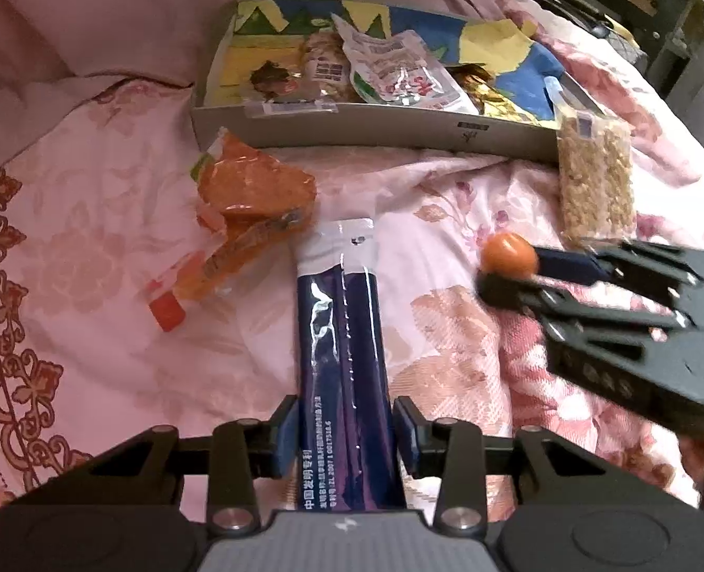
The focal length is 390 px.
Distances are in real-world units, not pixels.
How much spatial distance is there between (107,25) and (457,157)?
0.33m

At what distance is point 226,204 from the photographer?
150 mm

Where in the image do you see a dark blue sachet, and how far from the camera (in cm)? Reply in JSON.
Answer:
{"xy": [340, 346], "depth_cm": 15.9}

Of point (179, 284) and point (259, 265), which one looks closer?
point (179, 284)

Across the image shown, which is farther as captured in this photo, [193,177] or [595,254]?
[193,177]

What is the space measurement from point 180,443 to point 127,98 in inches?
11.07

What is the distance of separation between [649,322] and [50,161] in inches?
13.71

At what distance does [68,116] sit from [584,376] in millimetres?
360

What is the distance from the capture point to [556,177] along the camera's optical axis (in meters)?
0.26

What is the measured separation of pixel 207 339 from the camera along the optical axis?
0.17 m

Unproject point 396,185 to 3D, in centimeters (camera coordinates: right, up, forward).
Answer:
(2.6, 5.9, 22.1)

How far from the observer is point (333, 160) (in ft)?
0.78

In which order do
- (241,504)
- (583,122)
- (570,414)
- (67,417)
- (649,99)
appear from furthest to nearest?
(649,99) → (583,122) → (570,414) → (67,417) → (241,504)

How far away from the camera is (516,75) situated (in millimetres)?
368

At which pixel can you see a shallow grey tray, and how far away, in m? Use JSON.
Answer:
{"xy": [397, 129], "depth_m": 0.240}

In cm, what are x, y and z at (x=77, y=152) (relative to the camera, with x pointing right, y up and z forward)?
(-18.5, 9.4, 20.5)

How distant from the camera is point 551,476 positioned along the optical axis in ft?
0.22

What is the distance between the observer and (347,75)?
9.63 inches

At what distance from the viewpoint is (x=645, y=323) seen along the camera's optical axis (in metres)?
0.12

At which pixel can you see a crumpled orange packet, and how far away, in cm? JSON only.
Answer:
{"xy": [245, 210], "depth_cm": 15.6}
